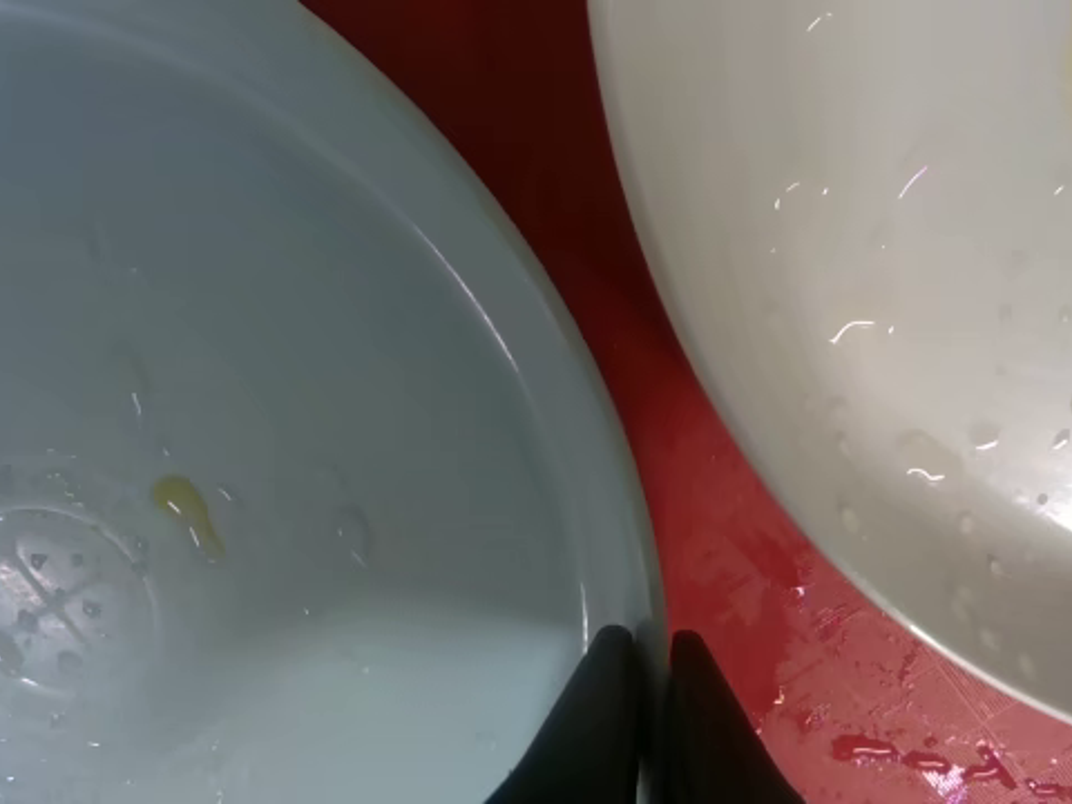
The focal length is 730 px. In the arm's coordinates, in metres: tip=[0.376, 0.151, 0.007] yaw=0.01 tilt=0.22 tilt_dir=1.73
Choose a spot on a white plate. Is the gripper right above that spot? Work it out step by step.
White plate: pixel (999, 208)
Going straight down, the gripper lands at: (649, 623)
Error right in the image ≈ 0.042 m
Error up in the image ≈ 0.059 m
Image right, in the arm's axes = (cos(yaw), sin(yaw)) = (cos(0.01), sin(0.01)) = (1.000, 0.010)
Image up, in the arm's axes = (-sin(yaw), cos(yaw)) = (-0.010, 1.000)
Move = error right * image right + error up * image up = 0.042 * (1.000, 0.010) + 0.059 * (-0.010, 1.000) = (0.041, 0.059) m
Target = tip + move = (0.376, 0.151) + (0.041, 0.059) = (0.417, 0.210) m
Distance to move = sqrt(0.041^2 + 0.059^2) = 0.072 m
Lined up (within 0.02 m)? 0.072 >= 0.02, so no
